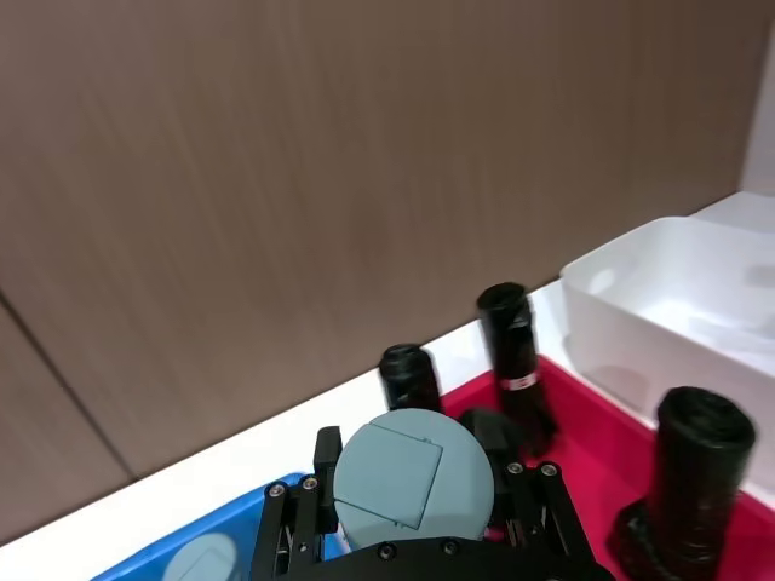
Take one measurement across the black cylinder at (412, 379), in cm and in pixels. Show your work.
True span ≈ 3.9 cm
Opposite edges: (383, 385), (435, 375)
Span in the image = √((435 - 383)² + (385 - 375)²) = 53 px
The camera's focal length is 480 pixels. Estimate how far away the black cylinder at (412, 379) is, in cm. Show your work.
Distance from the camera = focal length × true span / span in the image = 480 × 3.9 / 53 = 35.3 cm
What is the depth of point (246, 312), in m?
0.481
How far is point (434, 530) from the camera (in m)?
0.139
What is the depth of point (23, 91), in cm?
34.2
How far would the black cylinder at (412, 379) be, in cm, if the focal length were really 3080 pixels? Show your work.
Distance from the camera = focal length × true span / span in the image = 3080 × 3.9 / 53 = 226.6 cm
